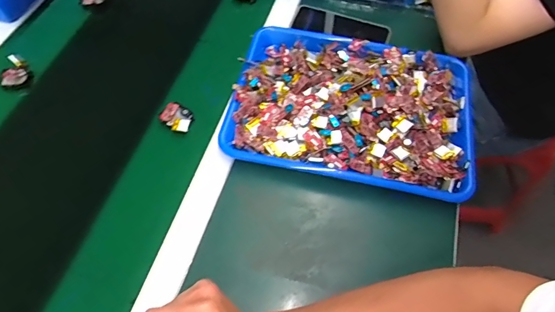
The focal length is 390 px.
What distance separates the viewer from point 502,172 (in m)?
1.162

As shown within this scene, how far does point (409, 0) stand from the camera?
708mm

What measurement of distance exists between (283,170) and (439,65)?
0.958 ft

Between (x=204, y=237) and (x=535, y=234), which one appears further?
(x=535, y=234)

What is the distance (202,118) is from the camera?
56.4 centimetres

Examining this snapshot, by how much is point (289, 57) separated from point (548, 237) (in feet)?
3.368

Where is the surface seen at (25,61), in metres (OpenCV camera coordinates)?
(-0.394, -0.147, 0.609)

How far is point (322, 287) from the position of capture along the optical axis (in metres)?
0.443

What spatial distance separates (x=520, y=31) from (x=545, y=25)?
0.127ft

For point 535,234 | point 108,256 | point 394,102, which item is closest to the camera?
point 108,256

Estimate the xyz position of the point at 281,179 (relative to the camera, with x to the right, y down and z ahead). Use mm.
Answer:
(5, 30, 505)

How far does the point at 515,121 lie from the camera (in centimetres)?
80.5

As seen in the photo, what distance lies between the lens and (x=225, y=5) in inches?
27.17

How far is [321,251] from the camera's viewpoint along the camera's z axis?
1.491 ft

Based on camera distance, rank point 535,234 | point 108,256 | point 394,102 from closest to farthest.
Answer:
point 108,256, point 394,102, point 535,234

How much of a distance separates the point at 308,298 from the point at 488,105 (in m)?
0.587

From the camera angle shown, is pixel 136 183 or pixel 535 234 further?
pixel 535 234

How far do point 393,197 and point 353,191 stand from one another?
0.049m

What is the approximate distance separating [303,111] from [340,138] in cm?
6.0

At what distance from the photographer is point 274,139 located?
513 mm

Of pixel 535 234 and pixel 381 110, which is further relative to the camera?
pixel 535 234

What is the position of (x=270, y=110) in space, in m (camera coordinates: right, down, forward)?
(-0.009, -0.060, 0.515)

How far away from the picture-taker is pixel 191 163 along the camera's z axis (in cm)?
53.4
